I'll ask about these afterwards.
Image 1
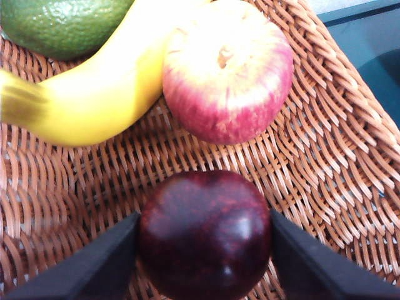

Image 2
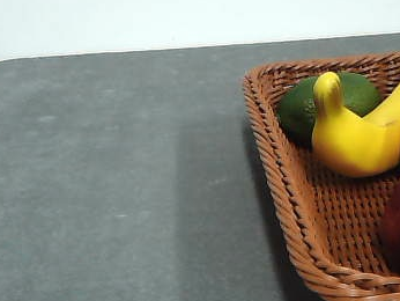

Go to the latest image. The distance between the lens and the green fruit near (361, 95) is 397 mm.
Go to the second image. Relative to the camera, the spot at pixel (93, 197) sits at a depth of 398 mm.
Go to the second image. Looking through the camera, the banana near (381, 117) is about 362 mm away.
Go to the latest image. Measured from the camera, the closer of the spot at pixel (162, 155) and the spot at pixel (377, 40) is the spot at pixel (162, 155).
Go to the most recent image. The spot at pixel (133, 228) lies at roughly 358 mm from the camera.
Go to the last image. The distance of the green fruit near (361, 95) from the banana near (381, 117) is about 40 mm.
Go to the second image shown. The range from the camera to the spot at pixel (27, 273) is 323 mm.
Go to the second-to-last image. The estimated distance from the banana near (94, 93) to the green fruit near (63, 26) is 63 mm.
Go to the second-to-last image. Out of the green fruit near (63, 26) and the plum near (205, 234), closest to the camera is the plum.
